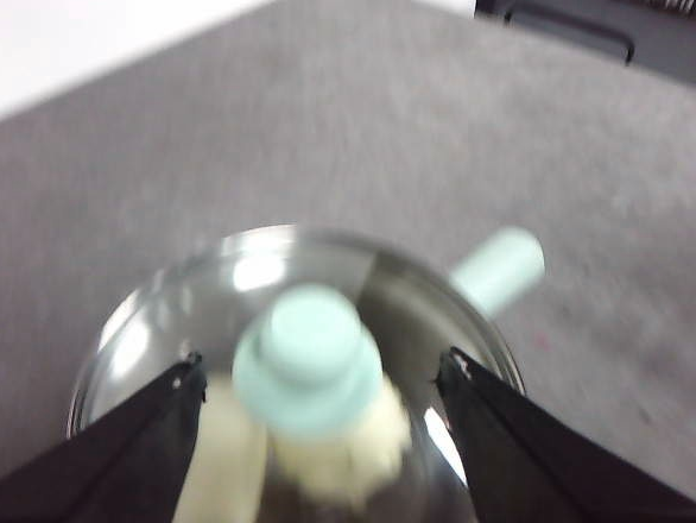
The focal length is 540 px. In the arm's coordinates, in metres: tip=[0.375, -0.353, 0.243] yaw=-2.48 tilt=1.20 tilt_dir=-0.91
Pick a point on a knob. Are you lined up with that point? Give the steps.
Knob: pixel (305, 357)
Where the gripper would land if lowered vertically: (323, 445)
Gap right in the picture: about -0.005 m
Gap up in the picture: about 0.014 m
Picture right, in the arm's axes = (cos(yaw), sin(yaw)) = (cos(-2.48), sin(-2.48)) = (-0.789, -0.614)
Picture up, in the arm's axes = (-sin(yaw), cos(yaw)) = (0.614, -0.789)
Move = gap right * picture right + gap up * picture up = -0.005 * (-0.789, -0.614) + 0.014 * (0.614, -0.789) = (0.013, -0.008) m
Target = tip + move = (0.375, -0.353) + (0.013, -0.008) = (0.388, -0.361) m
Distance to move = sqrt(0.013^2 + (-0.008)^2) = 0.015 m
Lined up (within 0.02 m)? 0.015 < 0.02, so yes
